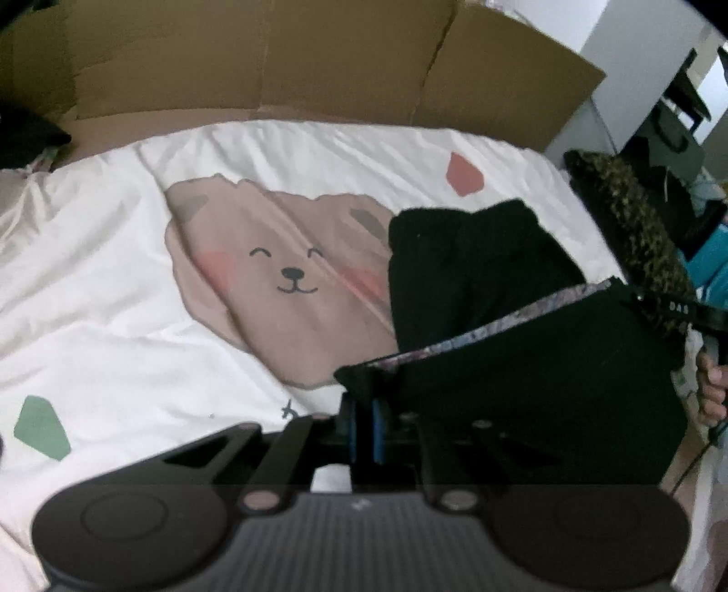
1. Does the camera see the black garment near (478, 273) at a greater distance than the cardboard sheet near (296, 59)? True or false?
False
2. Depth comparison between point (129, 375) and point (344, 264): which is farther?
Point (344, 264)
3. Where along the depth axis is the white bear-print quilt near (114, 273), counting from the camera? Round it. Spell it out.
Nineteen centimetres
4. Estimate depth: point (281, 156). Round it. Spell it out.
Twenty-nine centimetres
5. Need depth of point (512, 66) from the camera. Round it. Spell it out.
Thirty centimetres
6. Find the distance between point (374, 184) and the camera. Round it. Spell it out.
Thirty centimetres
